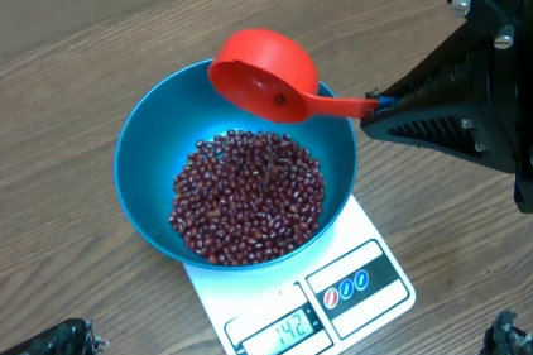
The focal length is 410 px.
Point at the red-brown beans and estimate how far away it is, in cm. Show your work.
Position in the image: (249, 197)
Edge pixels: (173, 197), (323, 197)
Size in the image = 323 - 173 = 150 px
Real size: about 12.1 cm
Distance from the camera = focal length * real size / size in the image = 410 * 12.1 / 150 = 33.1 cm
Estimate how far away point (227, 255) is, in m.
0.297
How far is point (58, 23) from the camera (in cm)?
45.4
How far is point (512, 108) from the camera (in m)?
0.154
